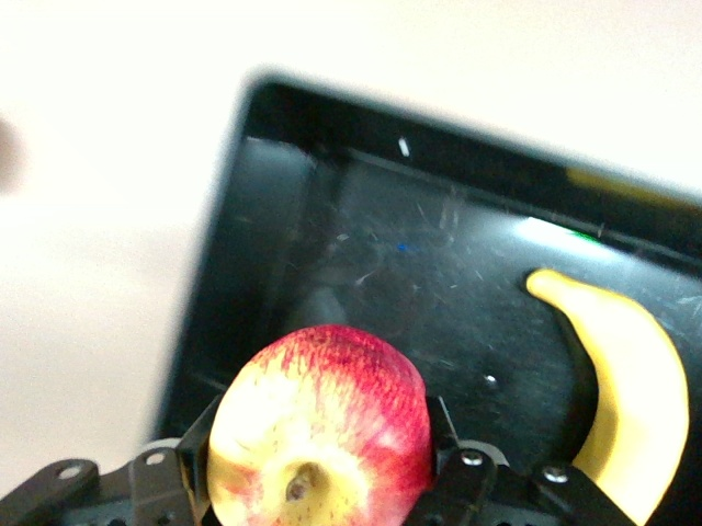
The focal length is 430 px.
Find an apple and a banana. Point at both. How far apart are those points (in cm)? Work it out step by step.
Apple: pixel (320, 437), depth ≈ 11.4 cm
Banana: pixel (630, 455), depth ≈ 21.2 cm
Offset in the image plane ≈ 15.6 cm
Depth offset = 21.2 - 11.4 = 9.8 cm
Straight-line distance = √(offset in the image plane² + depth offset²) = √(15.6² + 9.8²) = 18.4 cm
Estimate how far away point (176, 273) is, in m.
0.285
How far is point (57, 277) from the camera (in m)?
0.299
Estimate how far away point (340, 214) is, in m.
0.262
